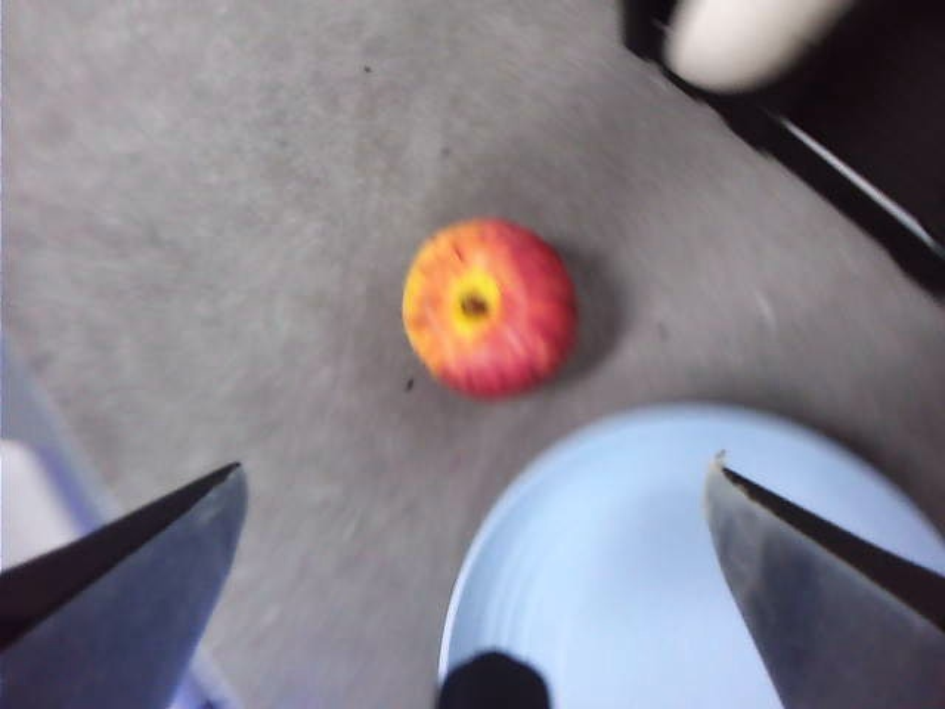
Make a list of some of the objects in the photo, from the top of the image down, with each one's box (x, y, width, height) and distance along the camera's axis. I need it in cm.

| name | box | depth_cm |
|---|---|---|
| black object | [622, 0, 323, 295] | 28.1 |
| white rounded object | [664, 0, 189, 93] | 25.7 |
| red apple | [403, 219, 173, 178] | 25.4 |
| light blue plate | [440, 405, 505, 304] | 28.1 |

